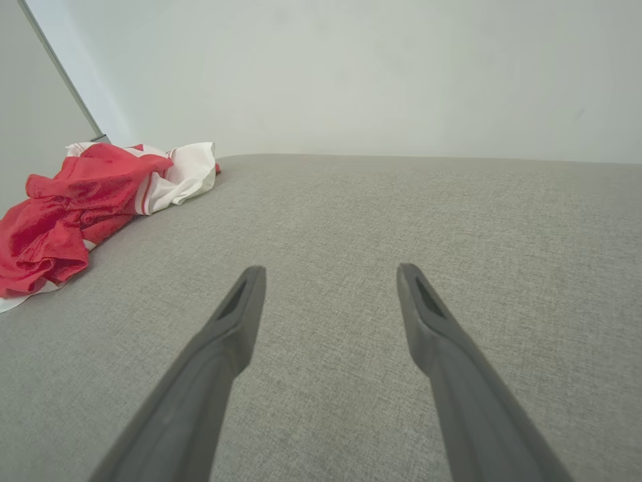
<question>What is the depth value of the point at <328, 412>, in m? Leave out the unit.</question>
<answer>0.16</answer>
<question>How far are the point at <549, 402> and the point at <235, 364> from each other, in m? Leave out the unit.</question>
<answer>0.14</answer>
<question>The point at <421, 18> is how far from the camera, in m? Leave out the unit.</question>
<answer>0.47</answer>
